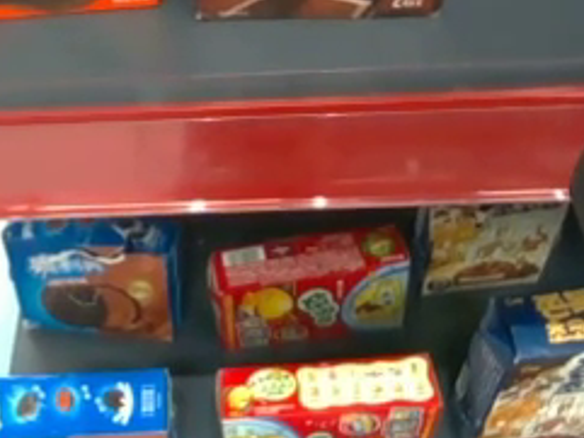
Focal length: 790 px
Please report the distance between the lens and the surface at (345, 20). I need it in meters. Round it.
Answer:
0.28 meters
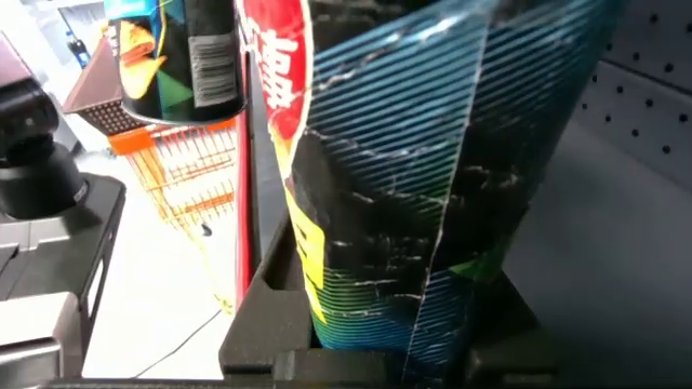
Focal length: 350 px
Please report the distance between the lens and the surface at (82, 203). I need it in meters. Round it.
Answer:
0.43 meters
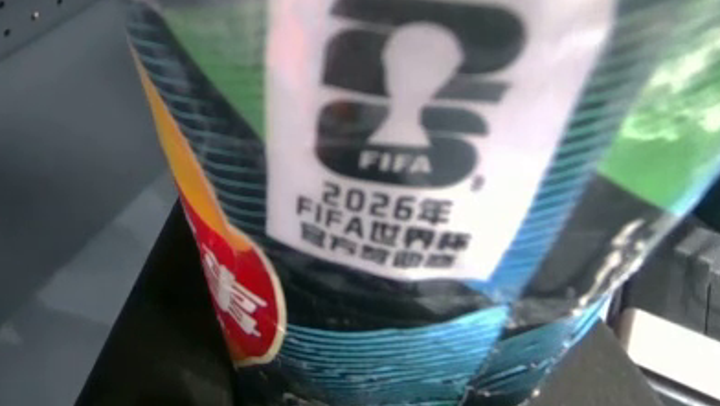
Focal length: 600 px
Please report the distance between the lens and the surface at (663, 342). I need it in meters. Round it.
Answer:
0.49 meters
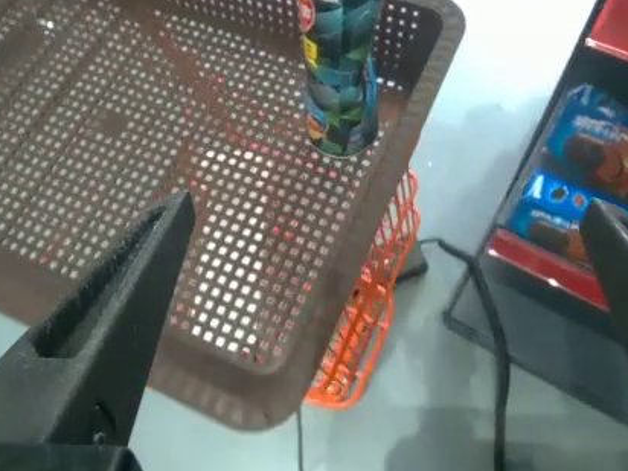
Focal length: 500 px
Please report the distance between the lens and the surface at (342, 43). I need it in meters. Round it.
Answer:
0.30 meters
